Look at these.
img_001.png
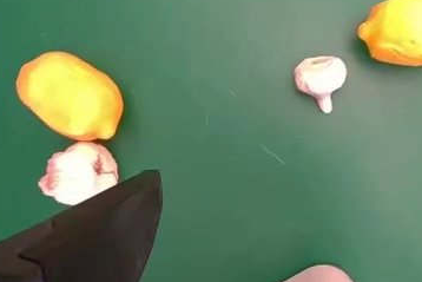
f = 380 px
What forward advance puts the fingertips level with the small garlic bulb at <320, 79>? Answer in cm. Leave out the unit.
15.6

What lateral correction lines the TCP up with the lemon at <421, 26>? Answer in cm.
right: 8.6

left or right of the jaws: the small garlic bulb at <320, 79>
right

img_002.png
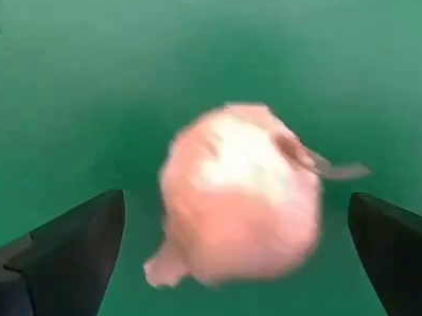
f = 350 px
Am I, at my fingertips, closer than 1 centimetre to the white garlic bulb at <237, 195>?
No

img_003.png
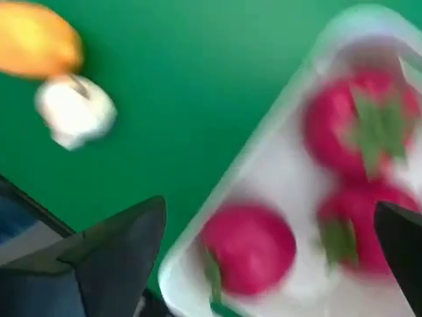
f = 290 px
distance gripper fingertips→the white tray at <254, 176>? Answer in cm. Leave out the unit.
12.6

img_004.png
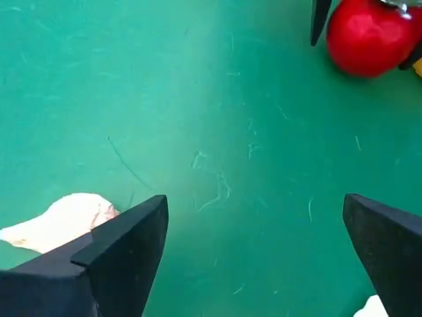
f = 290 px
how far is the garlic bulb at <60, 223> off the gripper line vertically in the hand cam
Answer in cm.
down: 2.6

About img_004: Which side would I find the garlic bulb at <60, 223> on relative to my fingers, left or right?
left

